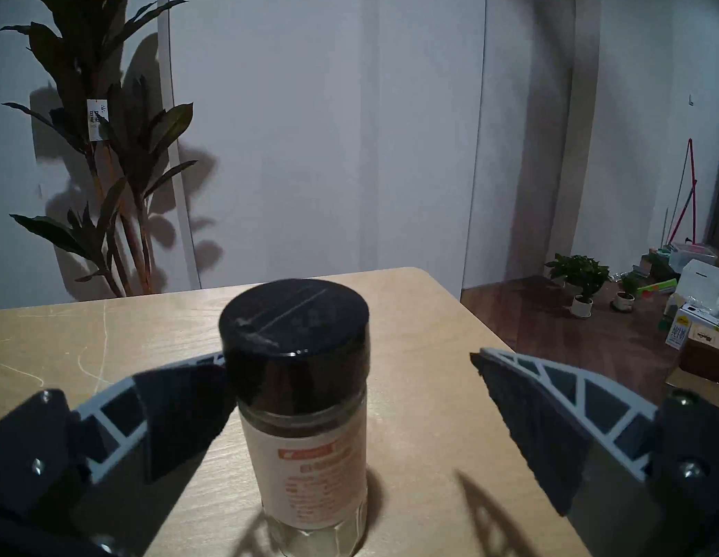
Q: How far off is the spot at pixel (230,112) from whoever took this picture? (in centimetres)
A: The camera is 130.5 centimetres from the spot at pixel (230,112).
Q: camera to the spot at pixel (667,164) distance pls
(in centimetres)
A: Its depth is about 228.6 centimetres.
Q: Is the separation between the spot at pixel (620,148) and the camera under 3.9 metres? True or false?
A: True.
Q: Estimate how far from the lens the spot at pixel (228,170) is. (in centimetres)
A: Depth: 139.4 centimetres.
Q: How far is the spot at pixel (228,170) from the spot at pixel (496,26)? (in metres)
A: That's roughly 1.500 metres.
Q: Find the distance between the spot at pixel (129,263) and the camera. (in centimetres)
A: 118.8 centimetres.
